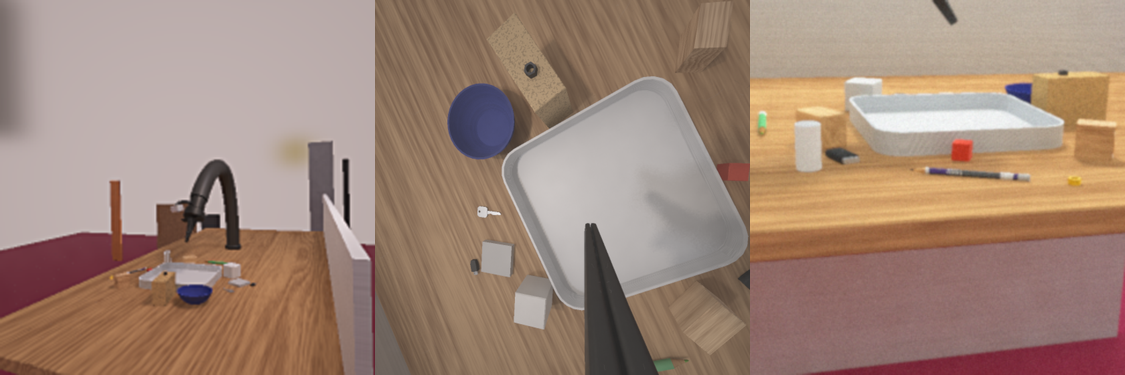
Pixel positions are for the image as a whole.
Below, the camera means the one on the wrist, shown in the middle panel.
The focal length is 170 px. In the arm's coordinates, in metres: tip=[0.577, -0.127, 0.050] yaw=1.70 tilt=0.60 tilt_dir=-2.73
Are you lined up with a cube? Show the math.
Cube: at (733, 171)
Going straight down, the gripper lands at: (591, 199)
Gap right in the image ≈ 0.170 m
Gap up in the image ≈ 0.039 m
Image right, in the arm's axes = (cos(yaw), sin(yaw)) = (cos(1.70), sin(1.70)) = (-0.129, 0.992)
Image up, in the arm's axes = (-sin(yaw), cos(yaw)) = (-0.992, -0.129)
Move = gap right × image right + gap up × image up = 0.170 × (-0.129, 0.992) + 0.039 × (-0.992, -0.129) = (-0.061, 0.164) m
Goal = tip + move = (0.577, -0.127) + (-0.061, 0.164) = (0.516, 0.037) m
Distance to move = √((-0.061)² + 0.164²) = 0.175 m
Lined up (within 0.02 m)? 0.175 ≥ 0.02, so no
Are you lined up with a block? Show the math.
Block: at (533, 301)
Going straight down, the gripper lands at: (591, 199)
Gap right in the image ≈ -0.080 m
Gap up in the image ≈ -0.139 m
Image right, in the arm's axes = (cos(yaw), sin(yaw)) = (cos(1.70), sin(1.70)) = (-0.129, 0.992)
Image up, in the arm's axes = (-sin(yaw), cos(yaw)) = (-0.992, -0.129)
Move = gap right × image right + gap up × image up = -0.080 × (-0.129, 0.992) + (-0.139) × (-0.992, -0.129) = (0.148, -0.061) m
Goal = tip + move = (0.577, -0.127) + (0.148, -0.061) = (0.725, -0.188) m
Distance to move = √(0.148² + (-0.061)²) = 0.160 m
Lined up (within 0.02 m)? 0.160 ≥ 0.02, so no
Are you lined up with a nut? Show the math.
Nut: at (529, 67)
Going straight down, the gripper lands at: (591, 199)
Gap right in the image ≈ -0.067 m
Gap up in the image ≈ 0.157 m
Image right, in the arm's axes = (cos(yaw), sin(yaw)) = (cos(1.70), sin(1.70)) = (-0.129, 0.992)
Image up, in the arm's axes = (-sin(yaw), cos(yaw)) = (-0.992, -0.129)
Move = gap right × image right + gap up × image up = -0.067 × (-0.129, 0.992) + 0.157 × (-0.992, -0.129) = (-0.147, -0.087) m
Goal = tip + move = (0.577, -0.127) + (-0.147, -0.087) = (0.430, -0.214) m
Distance to move = √((-0.147)² + (-0.087)²) = 0.171 m
Lined up (within 0.02 m)? 0.171 ≥ 0.02, so no
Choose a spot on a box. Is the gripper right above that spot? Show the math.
Box: at (538, 87)
Going straight down, the gripper lands at: (591, 199)
Gap right in the image ≈ -0.058 m
Gap up in the image ≈ 0.136 m
Image right, in the arm's axes = (cos(yaw), sin(yaw)) = (cos(1.70), sin(1.70)) = (-0.129, 0.992)
Image up, in the arm's axes = (-sin(yaw), cos(yaw)) = (-0.992, -0.129)
Move = gap right × image right + gap up × image up = -0.058 × (-0.129, 0.992) + 0.136 × (-0.992, -0.129) = (-0.127, -0.075) m
Goal = tip + move = (0.577, -0.127) + (-0.127, -0.075) = (0.450, -0.202) m
Distance to move = √((-0.127)² + (-0.075)²) = 0.147 m
Lined up (within 0.02 m)? 0.147 ≥ 0.02, so no
